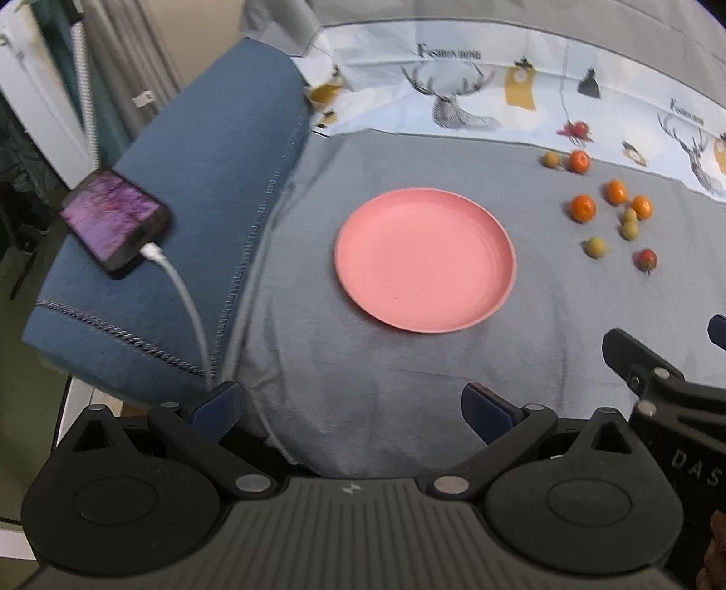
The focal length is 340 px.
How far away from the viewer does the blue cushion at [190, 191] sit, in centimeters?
roughly 29.2 centimeters
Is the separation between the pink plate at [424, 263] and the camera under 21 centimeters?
no
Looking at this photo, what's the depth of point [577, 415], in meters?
roughly 0.273 meters
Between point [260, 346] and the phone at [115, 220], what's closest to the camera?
the phone at [115, 220]
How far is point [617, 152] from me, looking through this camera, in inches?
roughly 17.8 inches
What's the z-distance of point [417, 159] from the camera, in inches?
roughly 18.8 inches
